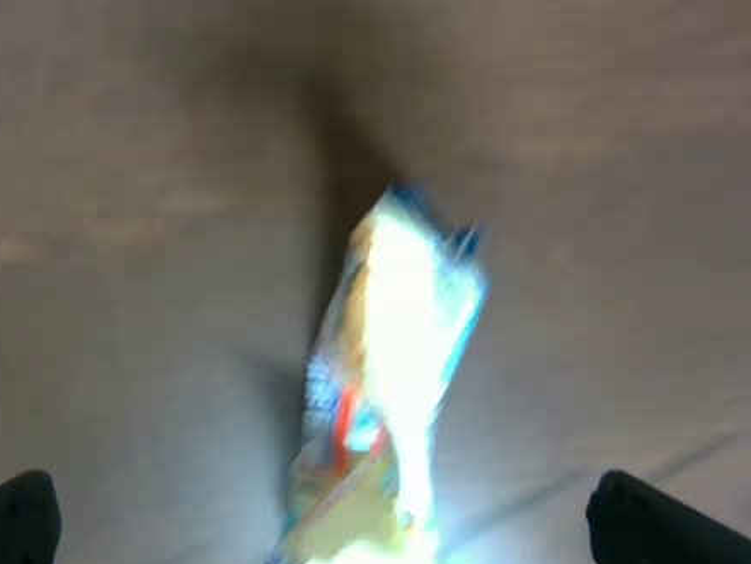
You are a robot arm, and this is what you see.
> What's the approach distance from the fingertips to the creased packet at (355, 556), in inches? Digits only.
3.4
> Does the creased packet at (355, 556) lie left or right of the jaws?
right
